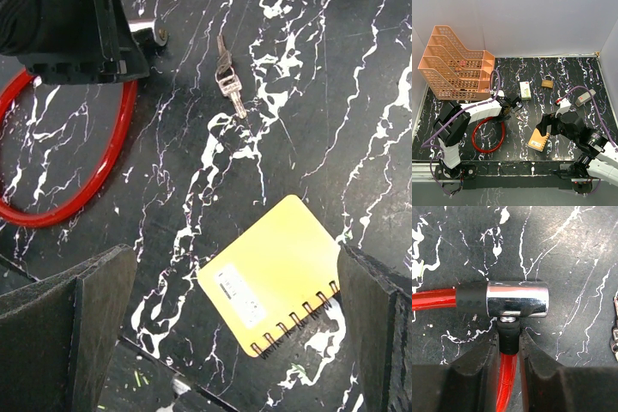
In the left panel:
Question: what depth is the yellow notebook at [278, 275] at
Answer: It's about 27.8 cm away.

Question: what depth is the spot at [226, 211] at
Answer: It's about 31.3 cm away.

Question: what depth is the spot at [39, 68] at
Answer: It's about 28.9 cm away.

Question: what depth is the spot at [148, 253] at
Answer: It's about 33.8 cm away.

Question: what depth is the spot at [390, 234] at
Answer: It's about 25.8 cm away.

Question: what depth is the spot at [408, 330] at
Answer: It's about 7.7 cm away.

